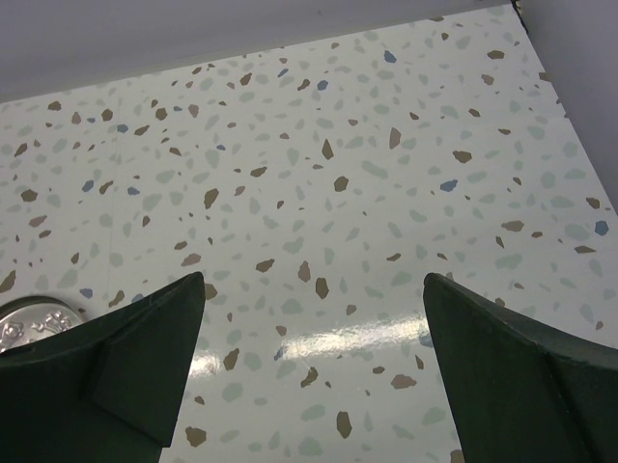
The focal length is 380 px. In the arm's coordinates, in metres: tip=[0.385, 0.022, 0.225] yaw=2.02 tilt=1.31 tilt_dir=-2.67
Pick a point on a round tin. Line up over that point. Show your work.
Round tin: at (31, 318)
Spot straight below the gripper: (342, 354)
Offset right in the image ≈ -0.308 m
Offset up in the image ≈ 0.036 m
Image right, in the arm's axes = (cos(yaw), sin(yaw)) = (cos(2.02), sin(2.02)) = (-0.434, 0.901)
Image up, in the arm's axes = (-sin(yaw), cos(yaw)) = (-0.901, -0.434)
Move = offset right · image right + offset up · image up = -0.308 · (-0.434, 0.901) + 0.036 · (-0.901, -0.434) = (0.101, -0.293) m
Goal = tip + move = (0.385, 0.022) + (0.101, -0.293) = (0.486, -0.271) m
Length of the move = √(0.101² + (-0.293)²) = 0.310 m
Lined up to begin with (within 0.02 m)? 0.310 ≥ 0.02, so no
